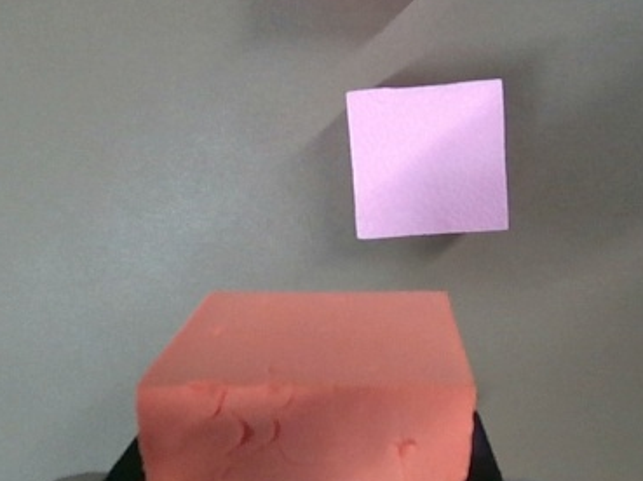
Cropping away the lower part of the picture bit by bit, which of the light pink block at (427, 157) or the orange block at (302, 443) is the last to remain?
The light pink block.

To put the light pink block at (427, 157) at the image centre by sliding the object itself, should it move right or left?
Left.

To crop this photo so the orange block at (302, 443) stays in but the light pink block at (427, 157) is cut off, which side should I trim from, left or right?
Right.

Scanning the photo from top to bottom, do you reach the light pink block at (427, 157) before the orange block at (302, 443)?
Yes.

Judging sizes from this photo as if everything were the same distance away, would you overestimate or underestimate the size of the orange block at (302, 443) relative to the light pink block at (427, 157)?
Overestimate.

